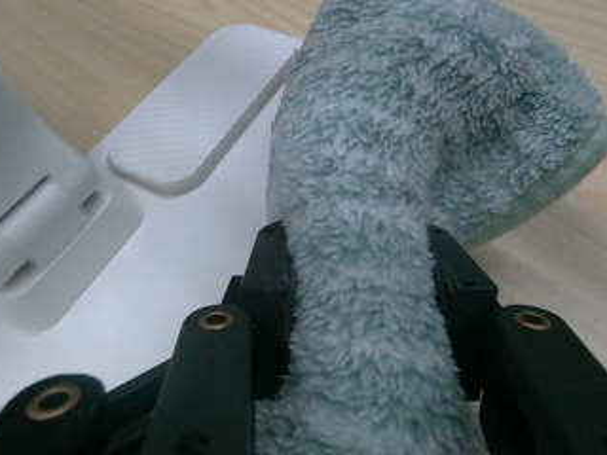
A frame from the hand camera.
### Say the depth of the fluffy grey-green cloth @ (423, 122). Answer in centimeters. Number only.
8.1

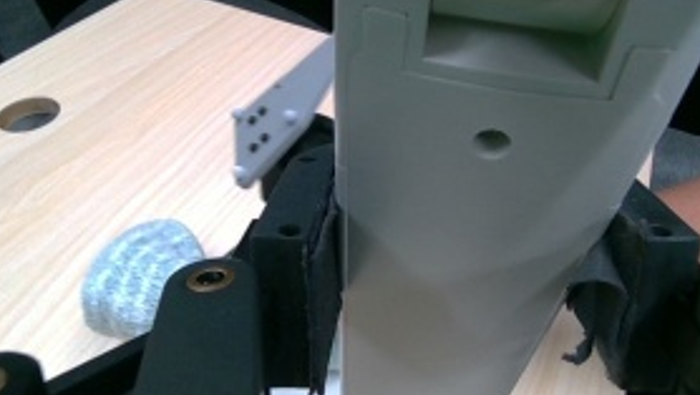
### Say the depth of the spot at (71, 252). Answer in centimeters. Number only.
39.6

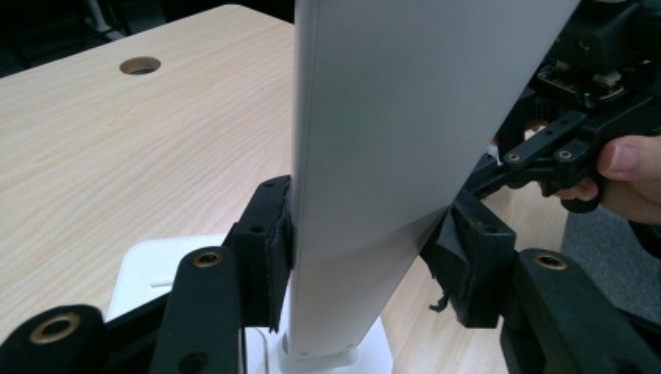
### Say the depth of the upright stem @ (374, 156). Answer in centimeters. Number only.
6.7

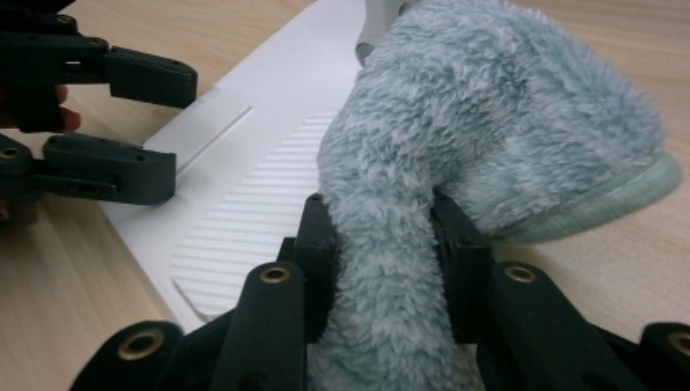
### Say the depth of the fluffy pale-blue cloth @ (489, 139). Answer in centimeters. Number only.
8.1

